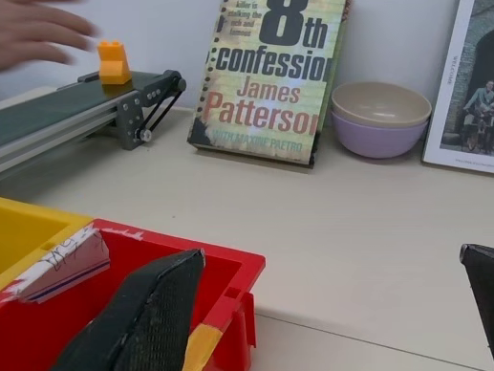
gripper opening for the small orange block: 4 cm
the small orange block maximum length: 6 cm
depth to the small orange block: 52 cm
